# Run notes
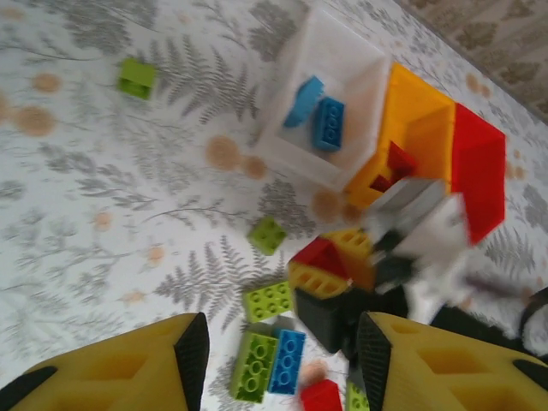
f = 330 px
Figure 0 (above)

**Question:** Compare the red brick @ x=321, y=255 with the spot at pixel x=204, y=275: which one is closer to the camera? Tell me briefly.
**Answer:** The nearer one is the red brick @ x=321, y=255.

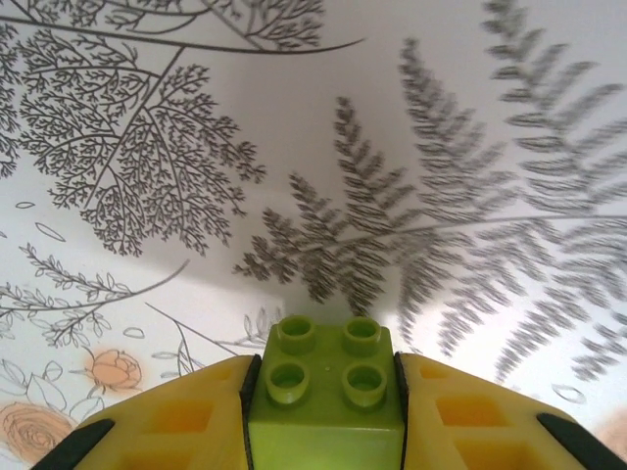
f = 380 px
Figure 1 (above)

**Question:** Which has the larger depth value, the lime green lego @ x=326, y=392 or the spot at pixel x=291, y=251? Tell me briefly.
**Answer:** The spot at pixel x=291, y=251 is further away.

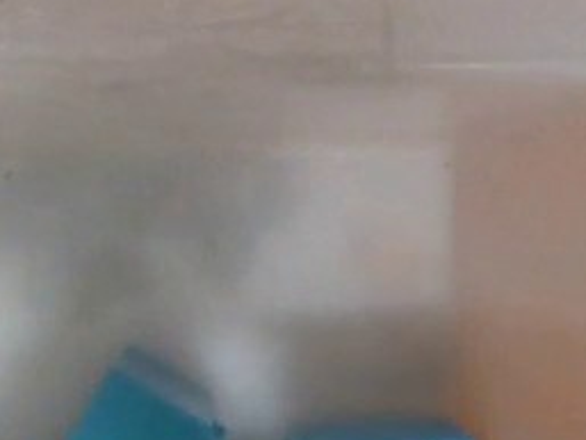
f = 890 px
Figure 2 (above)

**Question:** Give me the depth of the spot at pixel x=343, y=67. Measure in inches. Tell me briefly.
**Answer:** Approximately 3.9 inches.

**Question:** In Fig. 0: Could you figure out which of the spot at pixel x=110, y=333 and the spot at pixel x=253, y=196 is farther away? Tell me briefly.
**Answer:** The spot at pixel x=253, y=196 is farther.

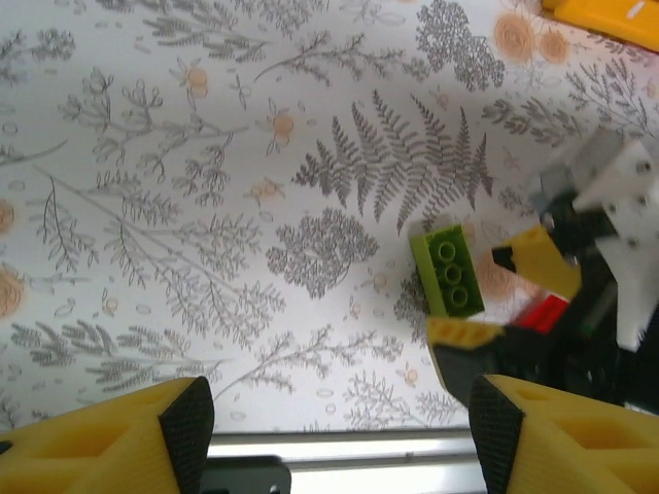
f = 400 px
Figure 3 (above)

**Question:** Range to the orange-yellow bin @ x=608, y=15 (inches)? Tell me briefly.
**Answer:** The orange-yellow bin @ x=608, y=15 sits about 12.3 inches away.

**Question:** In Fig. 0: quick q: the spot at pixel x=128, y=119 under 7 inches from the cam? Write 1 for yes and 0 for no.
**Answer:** 0

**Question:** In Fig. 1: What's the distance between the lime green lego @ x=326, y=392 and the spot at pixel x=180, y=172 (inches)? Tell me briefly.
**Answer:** approx 2.5 inches

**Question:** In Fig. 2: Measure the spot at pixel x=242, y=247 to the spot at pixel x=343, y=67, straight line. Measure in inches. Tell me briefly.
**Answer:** I'd say 3.1 inches.

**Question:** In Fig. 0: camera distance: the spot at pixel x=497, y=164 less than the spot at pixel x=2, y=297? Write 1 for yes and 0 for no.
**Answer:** 0

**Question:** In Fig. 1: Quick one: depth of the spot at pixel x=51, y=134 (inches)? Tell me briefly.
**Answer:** I'd estimate 3.8 inches.

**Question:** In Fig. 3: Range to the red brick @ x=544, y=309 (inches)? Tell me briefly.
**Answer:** 12.0 inches from the camera.

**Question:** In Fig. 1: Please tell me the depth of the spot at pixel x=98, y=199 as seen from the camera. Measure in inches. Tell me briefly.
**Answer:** It's roughly 4.1 inches from the lens.

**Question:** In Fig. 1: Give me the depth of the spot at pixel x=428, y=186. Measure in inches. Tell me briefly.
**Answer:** I'd say 3.6 inches.

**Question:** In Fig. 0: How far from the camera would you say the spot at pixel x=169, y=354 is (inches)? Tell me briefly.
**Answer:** It's roughly 2.6 inches from the lens.

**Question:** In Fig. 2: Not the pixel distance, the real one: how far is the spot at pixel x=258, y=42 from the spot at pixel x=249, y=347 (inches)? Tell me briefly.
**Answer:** It's about 3.5 inches.

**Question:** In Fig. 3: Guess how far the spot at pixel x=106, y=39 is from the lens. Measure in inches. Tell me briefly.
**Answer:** 8.9 inches or so.

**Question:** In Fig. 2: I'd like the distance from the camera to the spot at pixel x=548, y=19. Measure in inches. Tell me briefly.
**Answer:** Roughly 3.9 inches.

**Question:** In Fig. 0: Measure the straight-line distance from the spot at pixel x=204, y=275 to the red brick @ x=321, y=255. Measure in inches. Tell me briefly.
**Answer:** It comes to 5.8 inches.

